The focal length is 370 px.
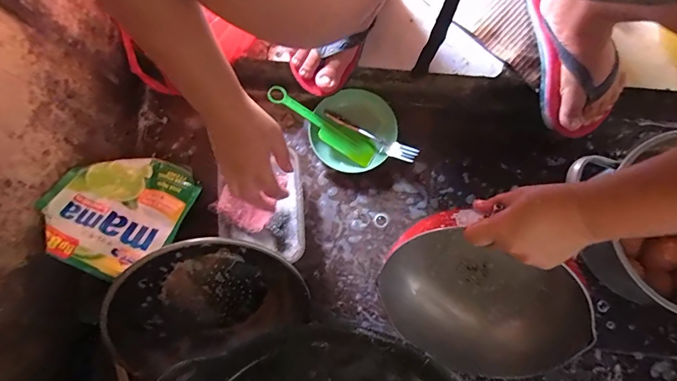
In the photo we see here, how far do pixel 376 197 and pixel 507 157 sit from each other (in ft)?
0.731

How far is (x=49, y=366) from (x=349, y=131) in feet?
1.721

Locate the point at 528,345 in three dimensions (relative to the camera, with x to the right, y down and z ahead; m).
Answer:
(0.249, 0.202, 0.476)

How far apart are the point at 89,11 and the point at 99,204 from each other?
0.259m

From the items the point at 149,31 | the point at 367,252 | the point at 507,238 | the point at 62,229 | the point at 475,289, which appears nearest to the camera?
the point at 149,31

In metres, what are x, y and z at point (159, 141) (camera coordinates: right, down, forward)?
(-0.294, -0.081, 0.627)

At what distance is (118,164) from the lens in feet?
1.782

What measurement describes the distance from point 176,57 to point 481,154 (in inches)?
18.39

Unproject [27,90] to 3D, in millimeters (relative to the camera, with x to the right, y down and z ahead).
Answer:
(-354, -114, 441)

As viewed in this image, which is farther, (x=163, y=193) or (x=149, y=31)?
(x=163, y=193)

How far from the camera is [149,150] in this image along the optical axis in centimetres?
63.6

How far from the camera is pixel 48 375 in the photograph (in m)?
0.495

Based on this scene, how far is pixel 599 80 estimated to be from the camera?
19.79 inches

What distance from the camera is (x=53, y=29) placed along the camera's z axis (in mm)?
465

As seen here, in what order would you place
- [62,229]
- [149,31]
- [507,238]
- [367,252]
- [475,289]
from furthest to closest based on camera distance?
1. [367,252]
2. [475,289]
3. [62,229]
4. [507,238]
5. [149,31]

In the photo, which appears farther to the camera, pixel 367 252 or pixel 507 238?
pixel 367 252

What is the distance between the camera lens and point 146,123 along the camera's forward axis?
0.640 metres

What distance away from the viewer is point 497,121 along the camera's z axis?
23.82 inches

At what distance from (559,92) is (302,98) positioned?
1.300ft

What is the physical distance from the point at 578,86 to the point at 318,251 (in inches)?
17.36

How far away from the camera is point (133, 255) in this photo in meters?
0.503

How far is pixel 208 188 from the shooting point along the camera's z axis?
620mm
